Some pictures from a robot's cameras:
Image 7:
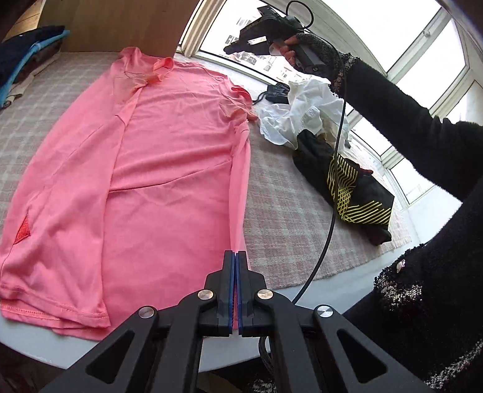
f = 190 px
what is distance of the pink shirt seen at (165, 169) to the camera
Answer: 21.2 centimeters
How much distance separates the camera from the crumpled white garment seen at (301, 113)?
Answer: 42.5 centimeters
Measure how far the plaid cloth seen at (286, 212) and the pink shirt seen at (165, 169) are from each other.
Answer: 18.0 centimeters
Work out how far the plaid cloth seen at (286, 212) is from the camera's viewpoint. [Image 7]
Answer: 27.9 centimeters
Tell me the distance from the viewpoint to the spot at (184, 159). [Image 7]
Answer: 23.4 centimeters
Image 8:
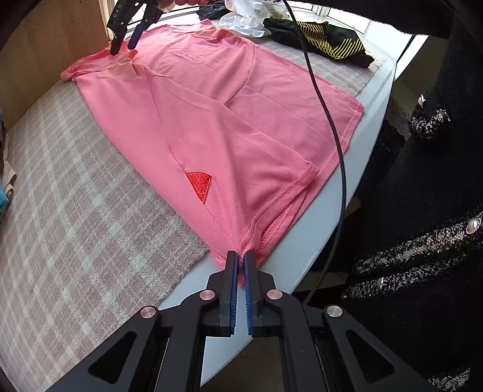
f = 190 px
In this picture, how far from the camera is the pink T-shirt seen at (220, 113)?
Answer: 20.5 centimeters
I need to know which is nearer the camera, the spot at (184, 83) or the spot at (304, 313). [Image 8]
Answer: The spot at (304, 313)
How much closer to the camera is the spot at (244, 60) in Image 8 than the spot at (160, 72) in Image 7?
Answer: 7.0 centimeters
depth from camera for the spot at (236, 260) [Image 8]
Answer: 10.9 centimeters
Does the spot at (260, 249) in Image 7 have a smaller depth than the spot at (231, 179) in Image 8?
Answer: No
